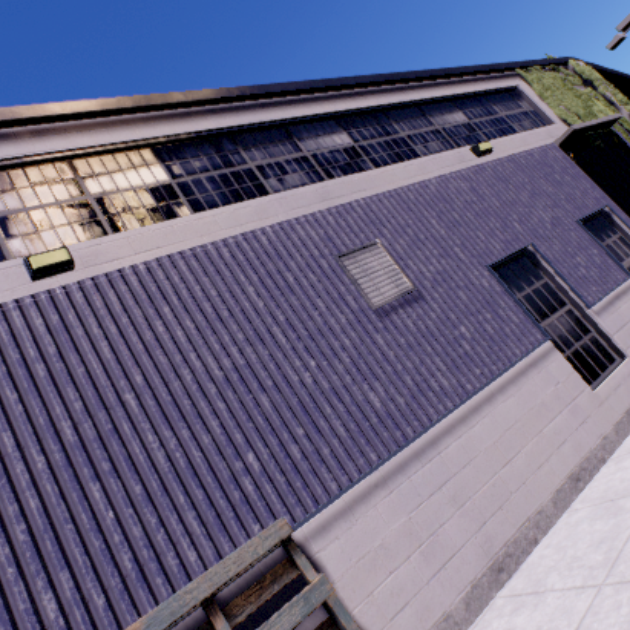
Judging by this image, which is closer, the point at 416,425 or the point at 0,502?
the point at 0,502

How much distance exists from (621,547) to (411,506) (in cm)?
195

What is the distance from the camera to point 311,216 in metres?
7.53

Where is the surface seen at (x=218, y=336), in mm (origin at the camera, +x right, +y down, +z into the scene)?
(-1174, 245, 5772)

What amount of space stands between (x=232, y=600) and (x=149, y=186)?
5.16 m

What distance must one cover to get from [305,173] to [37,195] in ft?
13.8

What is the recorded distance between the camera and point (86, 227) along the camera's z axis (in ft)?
19.3

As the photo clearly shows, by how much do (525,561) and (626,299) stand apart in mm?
6154

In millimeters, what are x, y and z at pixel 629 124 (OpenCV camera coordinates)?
(8883, -5487, 14897)

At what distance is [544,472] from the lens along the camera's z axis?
689cm

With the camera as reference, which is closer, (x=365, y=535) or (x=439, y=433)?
(x=365, y=535)

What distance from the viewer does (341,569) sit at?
16.6 ft

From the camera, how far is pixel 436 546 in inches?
223

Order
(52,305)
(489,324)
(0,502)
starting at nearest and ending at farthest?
(0,502)
(52,305)
(489,324)

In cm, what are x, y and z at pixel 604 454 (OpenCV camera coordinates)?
(407, 196, 756)

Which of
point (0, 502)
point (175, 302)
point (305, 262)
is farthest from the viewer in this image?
point (305, 262)

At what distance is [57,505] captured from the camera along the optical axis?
4.21 meters

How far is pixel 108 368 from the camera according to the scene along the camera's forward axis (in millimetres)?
5002

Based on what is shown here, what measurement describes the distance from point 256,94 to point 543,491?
24.4 ft

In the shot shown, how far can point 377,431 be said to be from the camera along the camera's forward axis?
239 inches

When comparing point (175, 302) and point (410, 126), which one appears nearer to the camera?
point (175, 302)

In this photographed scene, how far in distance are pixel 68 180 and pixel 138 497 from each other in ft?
13.7

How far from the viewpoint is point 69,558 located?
407cm
